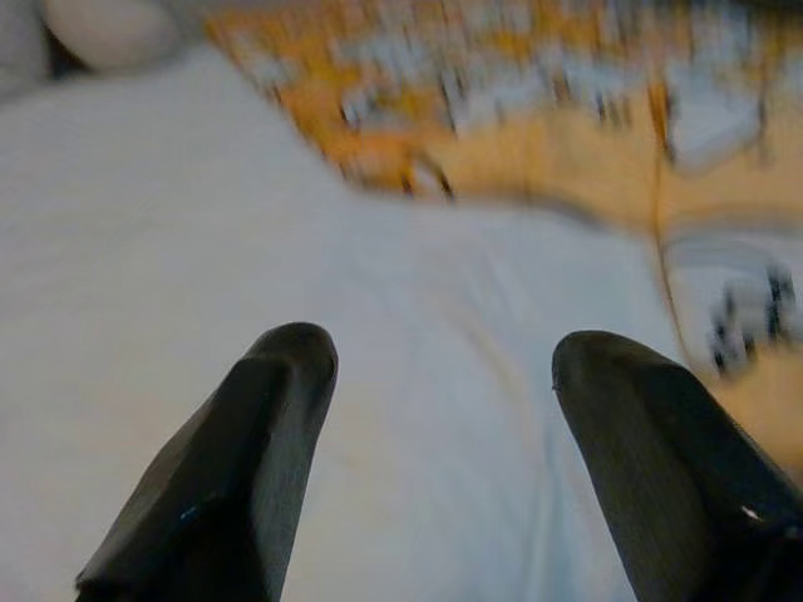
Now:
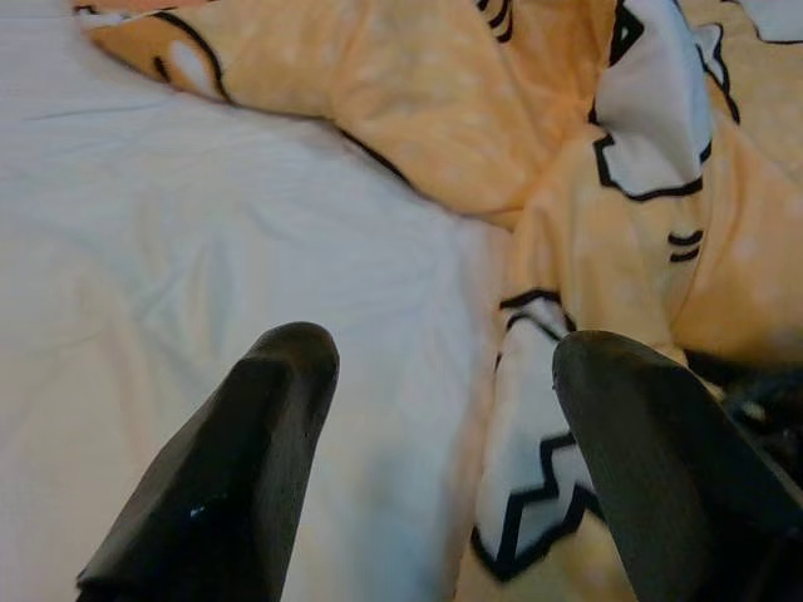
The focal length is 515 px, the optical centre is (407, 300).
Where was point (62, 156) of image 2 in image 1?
[367, 246]
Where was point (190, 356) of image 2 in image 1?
[497, 337]
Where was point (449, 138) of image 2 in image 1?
[615, 186]
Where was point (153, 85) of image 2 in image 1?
[403, 197]
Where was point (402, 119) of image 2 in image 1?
[578, 182]
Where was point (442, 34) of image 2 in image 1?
[587, 126]
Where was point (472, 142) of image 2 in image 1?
[632, 185]
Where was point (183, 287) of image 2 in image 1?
[476, 302]
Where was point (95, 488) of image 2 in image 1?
[473, 411]
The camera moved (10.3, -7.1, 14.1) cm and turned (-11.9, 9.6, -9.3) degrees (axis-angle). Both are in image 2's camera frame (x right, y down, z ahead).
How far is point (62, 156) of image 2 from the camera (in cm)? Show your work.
Same point in image 1: (367, 246)
Lens distortion: small
Corrected for the turn = (367, 246) rotated by (11.9, -9.6, 9.3) degrees = (293, 117)
Disparity in x = 293 - 62 = 231 px
Pixels from centre = 293 - 407 = -114 px
Depth = (focal length × move right - pixels from centre × move ahead) / disparity = (515 × 10.3 - (-114) × 14.1) / 231 = (5304.5 - (-1607.4)) / 231 = 6911.9 / 231 = 29.9 cm
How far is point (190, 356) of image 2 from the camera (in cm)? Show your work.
Same point in image 1: (497, 337)
Lens distortion: small
Corrected for the turn = (497, 337) rotated by (11.9, -9.6, 9.3) degrees = (412, 237)
Disparity in x = 412 - 190 = 222 px
Pixels from centre = 412 - 407 = 5 px
Depth = (focal length × move right - pixels from centre × move ahead) / disparity = (515 × 10.3 - 5 × 14.1) / 222 = (5304.5 - 70.5) / 222 = 5234 / 222 = 23.6 cm
